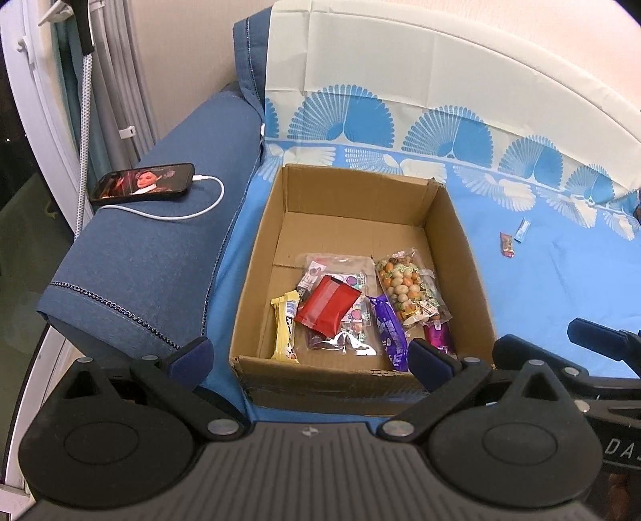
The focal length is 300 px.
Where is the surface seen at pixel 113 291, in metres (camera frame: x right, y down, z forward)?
(-0.216, 0.025, 0.271)

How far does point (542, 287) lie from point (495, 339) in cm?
33.7

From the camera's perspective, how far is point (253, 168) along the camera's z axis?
25.30 inches

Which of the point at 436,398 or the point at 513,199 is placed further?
the point at 513,199

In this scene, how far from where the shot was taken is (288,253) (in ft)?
1.564

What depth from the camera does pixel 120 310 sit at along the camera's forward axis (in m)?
0.264

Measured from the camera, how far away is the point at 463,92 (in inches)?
23.55

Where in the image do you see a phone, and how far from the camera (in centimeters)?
(144, 186), 36.0 centimeters

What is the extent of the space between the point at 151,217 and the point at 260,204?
0.285 m

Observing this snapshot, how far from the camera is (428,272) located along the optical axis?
455 mm

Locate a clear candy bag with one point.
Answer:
[355, 321]

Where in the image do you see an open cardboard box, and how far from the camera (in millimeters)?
[469, 257], 362 millimeters

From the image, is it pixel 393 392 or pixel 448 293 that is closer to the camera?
pixel 393 392

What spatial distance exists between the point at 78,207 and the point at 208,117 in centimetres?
42.8

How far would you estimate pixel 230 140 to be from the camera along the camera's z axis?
20.94 inches

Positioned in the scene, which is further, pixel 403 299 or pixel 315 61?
pixel 315 61

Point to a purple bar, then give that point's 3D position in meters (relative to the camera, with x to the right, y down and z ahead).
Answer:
(390, 333), at (0.097, 0.082, 0.361)

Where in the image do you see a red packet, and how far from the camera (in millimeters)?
(327, 307), 375 millimeters

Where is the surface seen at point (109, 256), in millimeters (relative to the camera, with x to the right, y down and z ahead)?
(-240, -14, 293)

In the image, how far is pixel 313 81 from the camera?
62.2 centimetres

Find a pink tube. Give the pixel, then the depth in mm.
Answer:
[439, 335], 378 mm

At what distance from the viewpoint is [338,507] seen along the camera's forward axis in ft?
0.120

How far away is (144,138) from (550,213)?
1.315m
